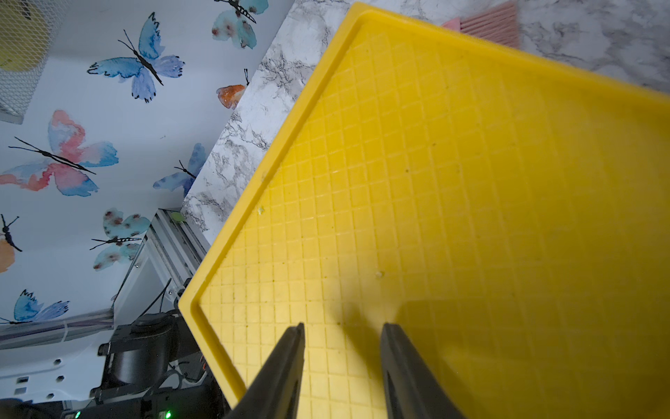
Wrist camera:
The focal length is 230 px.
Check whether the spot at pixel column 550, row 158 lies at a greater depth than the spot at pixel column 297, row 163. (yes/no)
No.
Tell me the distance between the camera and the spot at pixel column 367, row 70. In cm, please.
11.9 cm.
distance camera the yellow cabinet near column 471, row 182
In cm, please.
9.2 cm.
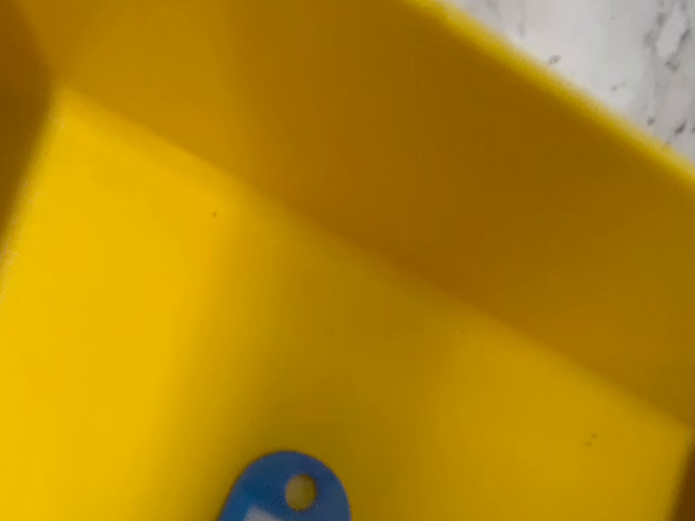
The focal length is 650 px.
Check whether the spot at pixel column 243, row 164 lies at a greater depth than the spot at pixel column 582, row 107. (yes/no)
Yes.
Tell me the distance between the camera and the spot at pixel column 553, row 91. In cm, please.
7.1 cm.
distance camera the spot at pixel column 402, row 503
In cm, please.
12.3 cm.
